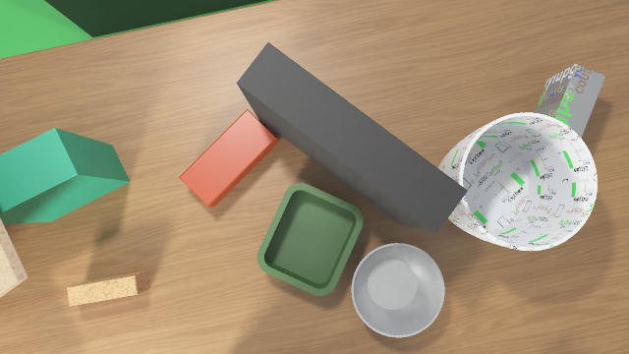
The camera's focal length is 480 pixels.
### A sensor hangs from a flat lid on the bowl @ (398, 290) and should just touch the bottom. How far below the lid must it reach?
0.03m.

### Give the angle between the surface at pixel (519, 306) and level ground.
0°.

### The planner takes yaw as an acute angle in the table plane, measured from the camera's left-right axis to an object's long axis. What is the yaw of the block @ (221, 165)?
46°.

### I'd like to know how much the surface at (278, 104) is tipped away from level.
1°.

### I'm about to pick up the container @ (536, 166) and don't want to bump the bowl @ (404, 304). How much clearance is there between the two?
0.04m.

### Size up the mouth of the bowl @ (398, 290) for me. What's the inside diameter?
0.08m.

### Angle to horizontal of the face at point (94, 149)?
90°.

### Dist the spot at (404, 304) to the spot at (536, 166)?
0.18m.

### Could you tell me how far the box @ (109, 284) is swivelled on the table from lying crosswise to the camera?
10°.

